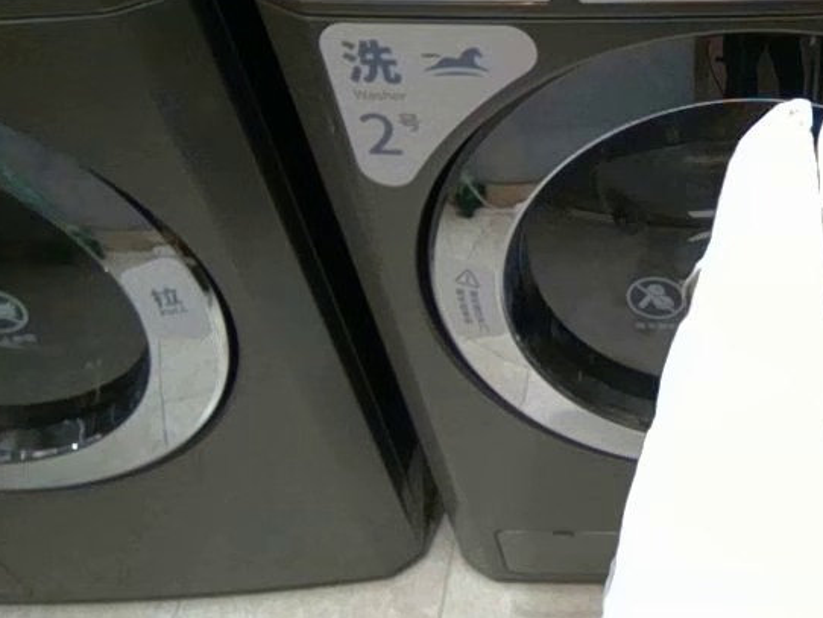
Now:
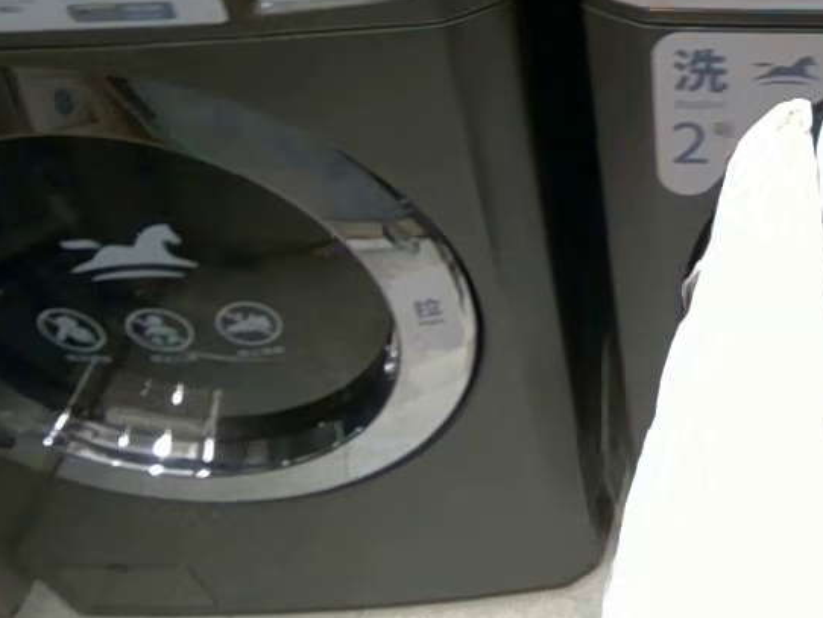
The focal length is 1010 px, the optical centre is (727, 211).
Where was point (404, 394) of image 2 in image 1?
[162, 383]
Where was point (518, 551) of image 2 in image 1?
[327, 543]
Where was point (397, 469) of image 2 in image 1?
[171, 461]
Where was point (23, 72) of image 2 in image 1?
out of view
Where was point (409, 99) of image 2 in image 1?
[91, 88]
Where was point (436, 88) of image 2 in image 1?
[117, 78]
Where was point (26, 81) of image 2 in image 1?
out of view
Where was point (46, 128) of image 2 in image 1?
out of view
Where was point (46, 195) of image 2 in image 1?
out of view
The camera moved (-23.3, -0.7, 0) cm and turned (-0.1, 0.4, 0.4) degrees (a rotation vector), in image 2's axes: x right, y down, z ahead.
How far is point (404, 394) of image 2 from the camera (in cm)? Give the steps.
Same point in image 1: (162, 383)
Lens distortion: small
Without the rotation = (162, 383) rotated by (0.1, -0.4, -0.4) degrees = (154, 386)
Disparity in x = 154 - 404 = -250 px
Pixels from centre = 154 - 727 = -573 px
Depth = (focal length × move right - pixels from centre × move ahead) / disparity = (1010 × (-23.3) - (-573) × 0) / (-250) = (-23533 - 0) / (-250) = -23533 / (-250) = 94.1 cm
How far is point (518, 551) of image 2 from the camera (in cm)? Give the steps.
Same point in image 1: (327, 543)
Lens distortion: small
Without the rotation = (327, 543) rotated by (0.1, -0.4, -0.4) degrees = (321, 545)
Disparity in x = 321 - 518 = -197 px
Pixels from centre = 321 - 727 = -406 px
Depth = (focal length × move right - pixels from centre × move ahead) / disparity = (1010 × (-23.3) - (-406) × 0) / (-197) = (-23533 - 0) / (-197) = -23533 / (-197) = 119.5 cm
